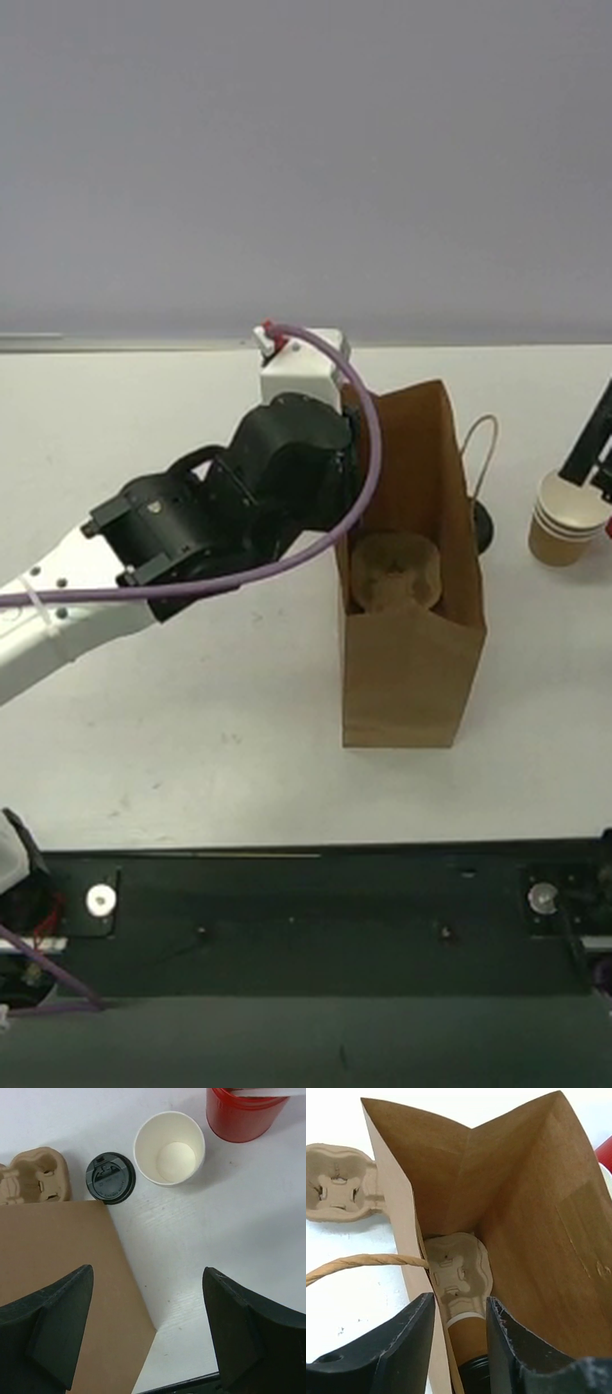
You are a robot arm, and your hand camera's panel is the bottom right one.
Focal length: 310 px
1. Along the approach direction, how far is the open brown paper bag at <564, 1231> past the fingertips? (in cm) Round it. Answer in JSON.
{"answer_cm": 8}
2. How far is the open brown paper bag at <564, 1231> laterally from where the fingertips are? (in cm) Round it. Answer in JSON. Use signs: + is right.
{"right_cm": 7}
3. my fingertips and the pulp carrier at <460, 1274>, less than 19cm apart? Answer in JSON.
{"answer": false}
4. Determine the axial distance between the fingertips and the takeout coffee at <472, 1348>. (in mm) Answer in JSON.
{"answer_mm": 71}
